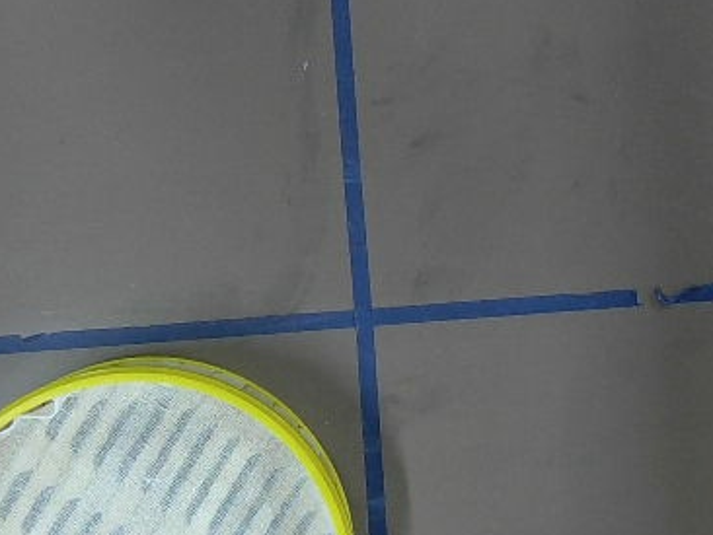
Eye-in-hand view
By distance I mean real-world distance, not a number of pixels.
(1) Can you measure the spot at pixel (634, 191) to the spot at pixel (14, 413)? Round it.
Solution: 0.35 m.
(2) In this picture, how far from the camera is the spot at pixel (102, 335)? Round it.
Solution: 0.50 m.
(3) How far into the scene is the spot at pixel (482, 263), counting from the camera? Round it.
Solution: 0.50 m.
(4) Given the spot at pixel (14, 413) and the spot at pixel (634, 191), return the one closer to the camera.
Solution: The spot at pixel (14, 413).
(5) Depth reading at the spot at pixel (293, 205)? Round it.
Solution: 0.50 m.
